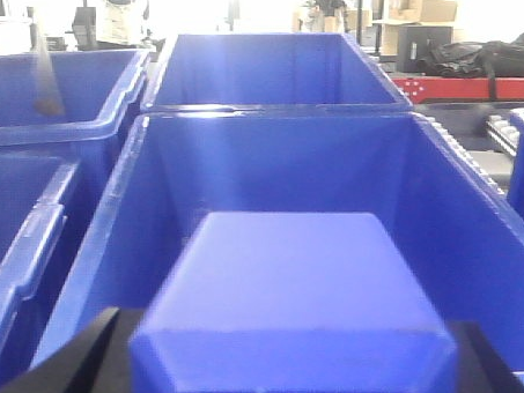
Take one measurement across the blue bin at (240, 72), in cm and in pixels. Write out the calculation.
Real size: about 33.6 cm
Edge pixels: (155, 73), (382, 71)
Apparent size = sqrt((382 - 155)^2 + (73 - 71)^2) = 227 px
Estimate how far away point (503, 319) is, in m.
0.471
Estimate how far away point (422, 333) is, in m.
0.077
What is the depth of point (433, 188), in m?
0.627
